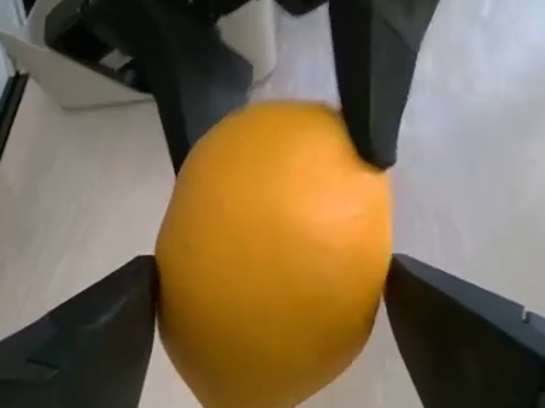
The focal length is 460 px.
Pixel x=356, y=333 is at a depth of 0.10 metres.
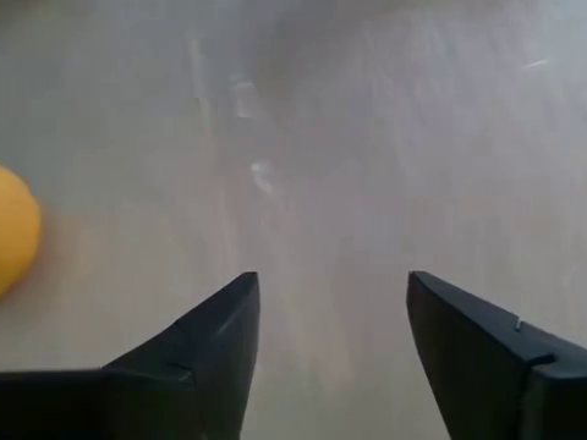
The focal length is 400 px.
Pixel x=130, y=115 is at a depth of 0.28 metres.
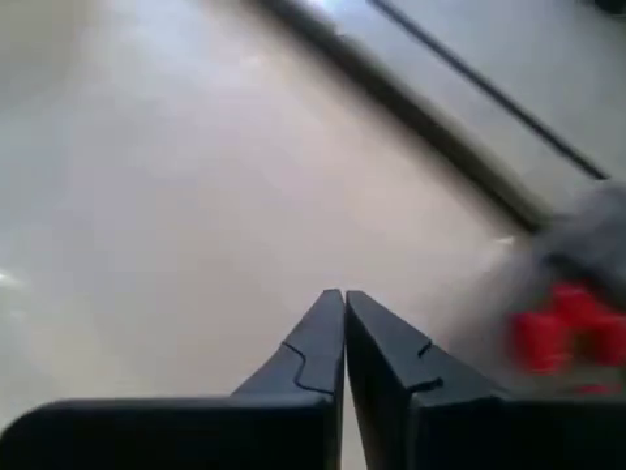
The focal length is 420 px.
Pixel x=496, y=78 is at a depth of 1.73 metres.
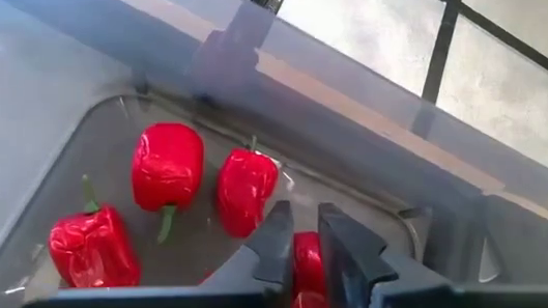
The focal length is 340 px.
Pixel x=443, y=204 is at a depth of 0.18 metres.
